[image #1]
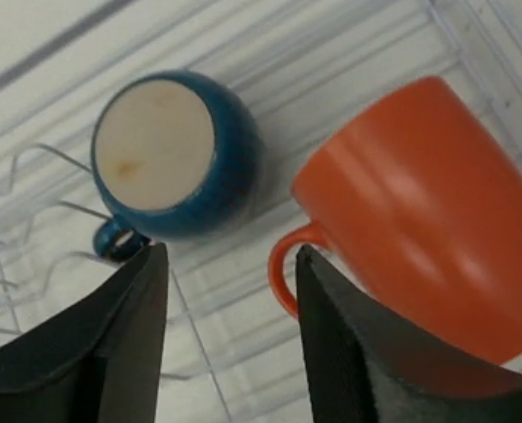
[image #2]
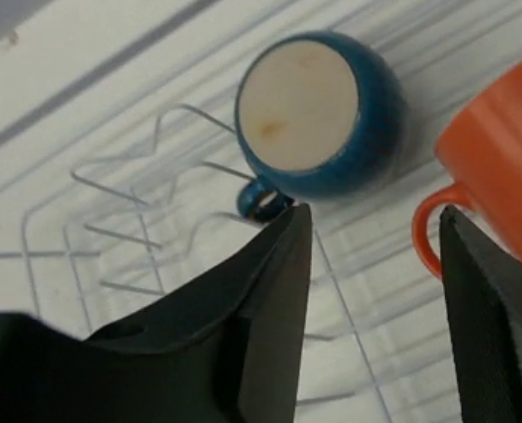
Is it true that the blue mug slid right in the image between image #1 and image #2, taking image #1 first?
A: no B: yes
B: yes
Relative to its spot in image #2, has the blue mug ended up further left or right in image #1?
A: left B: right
A: left
